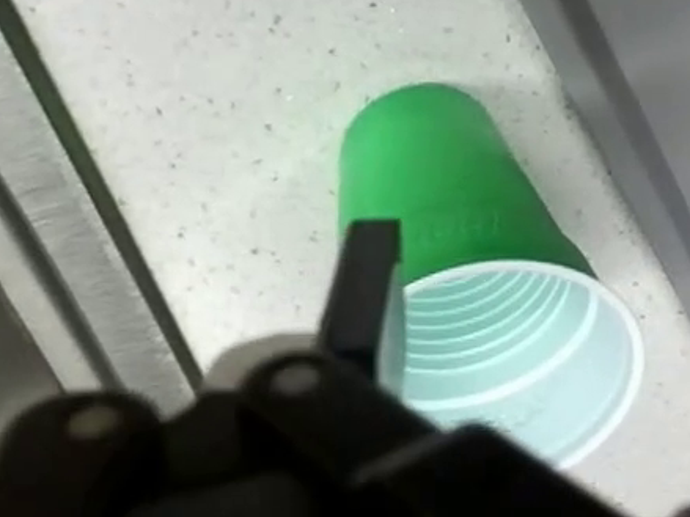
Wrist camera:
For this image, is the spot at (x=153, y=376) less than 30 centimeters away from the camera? Nope.
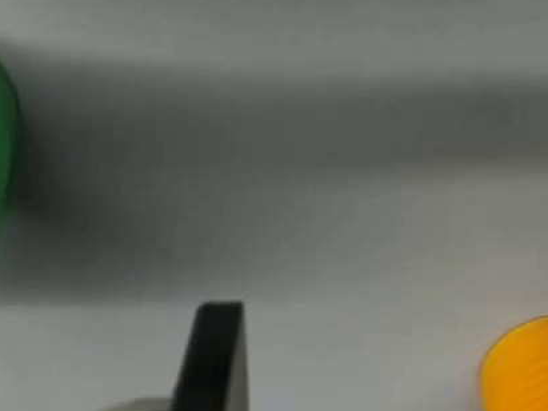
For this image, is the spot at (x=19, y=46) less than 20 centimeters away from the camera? Nope.
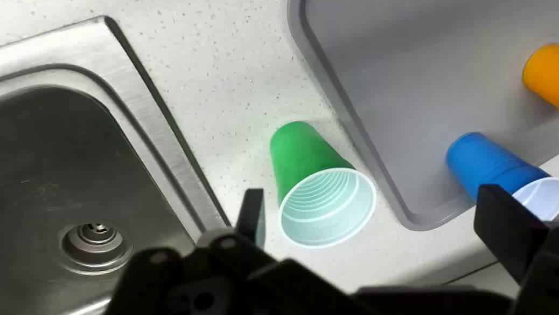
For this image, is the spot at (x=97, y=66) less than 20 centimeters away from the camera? Nope.
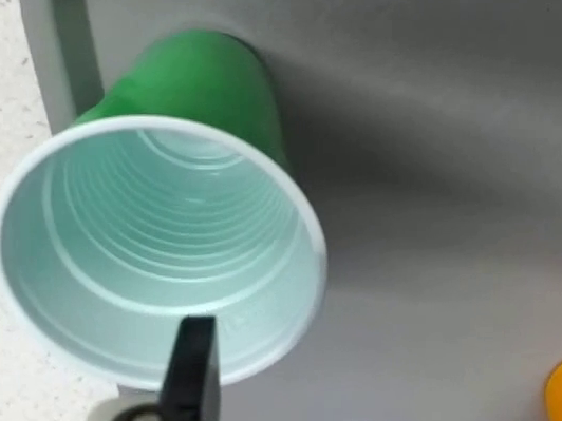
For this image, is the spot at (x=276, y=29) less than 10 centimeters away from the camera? Nope.
